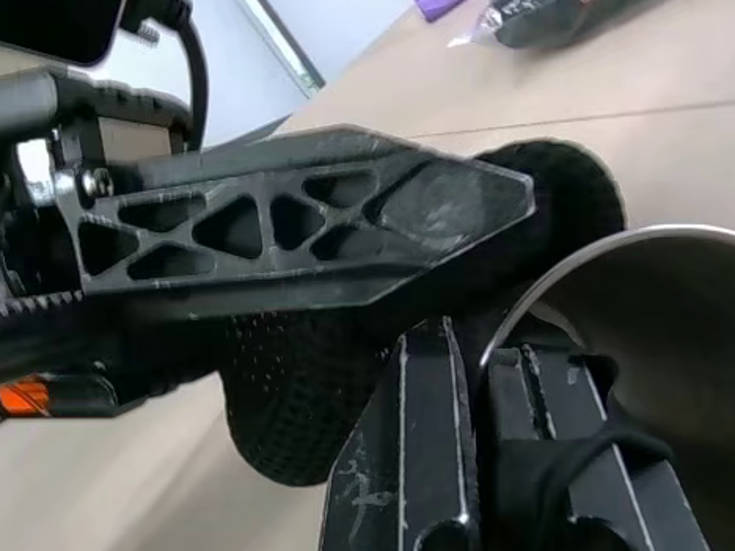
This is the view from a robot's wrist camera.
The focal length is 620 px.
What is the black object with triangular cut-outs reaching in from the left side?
A robot gripper finger

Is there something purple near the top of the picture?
Yes, there is.

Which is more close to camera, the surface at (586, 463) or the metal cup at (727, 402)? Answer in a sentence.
Pretty sure it's the surface at (586, 463).

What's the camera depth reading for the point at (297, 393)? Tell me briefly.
About 0.113 meters from the camera.

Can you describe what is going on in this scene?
Black gripper jaws at the bottom are at the rim of a round metal container on a pale beige surface. Another black gripper reaches in from the left over a dark, textured object. A clear plastic wrapping with something dark inside and a bit of purple can be seen near the top.

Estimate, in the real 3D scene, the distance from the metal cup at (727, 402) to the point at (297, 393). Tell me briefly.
Estimated: 0.076 meters.

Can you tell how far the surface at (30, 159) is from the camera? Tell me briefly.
Roughly 0.117 meters from the viewpoint.

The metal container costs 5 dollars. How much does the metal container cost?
The metal container costs 5 dollars.

